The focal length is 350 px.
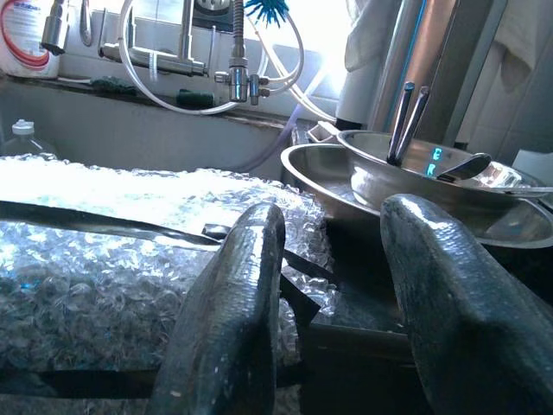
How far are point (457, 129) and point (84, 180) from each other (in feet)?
1.346

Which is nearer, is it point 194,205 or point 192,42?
point 194,205

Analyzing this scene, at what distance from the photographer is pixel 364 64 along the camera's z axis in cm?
48.4

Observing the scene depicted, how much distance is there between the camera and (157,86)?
612 mm

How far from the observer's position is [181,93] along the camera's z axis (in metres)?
0.582

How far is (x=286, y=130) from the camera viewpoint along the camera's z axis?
1.967 feet

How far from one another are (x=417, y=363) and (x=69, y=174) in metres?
0.176

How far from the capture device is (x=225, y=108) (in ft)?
1.980

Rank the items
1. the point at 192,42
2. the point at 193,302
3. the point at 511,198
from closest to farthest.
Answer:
the point at 193,302 < the point at 511,198 < the point at 192,42

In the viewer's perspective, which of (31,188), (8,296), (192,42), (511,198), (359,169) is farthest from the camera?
(192,42)

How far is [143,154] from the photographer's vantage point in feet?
2.056

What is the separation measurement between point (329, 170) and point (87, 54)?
0.568 m

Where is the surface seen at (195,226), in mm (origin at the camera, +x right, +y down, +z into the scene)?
(-37, 11, 157)

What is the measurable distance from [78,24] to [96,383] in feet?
2.234

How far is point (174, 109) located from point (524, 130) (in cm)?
63.5

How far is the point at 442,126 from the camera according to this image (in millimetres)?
411

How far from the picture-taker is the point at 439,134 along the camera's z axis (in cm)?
41.4

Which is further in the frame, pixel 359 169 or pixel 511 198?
pixel 359 169

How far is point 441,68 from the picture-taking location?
0.388 metres

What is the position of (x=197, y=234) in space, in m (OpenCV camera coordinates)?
(-0.035, 0.014, 0.151)

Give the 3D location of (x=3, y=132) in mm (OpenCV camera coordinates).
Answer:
(-485, -122, 614)

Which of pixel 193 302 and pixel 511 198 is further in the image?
pixel 511 198

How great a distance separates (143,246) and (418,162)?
0.238 m
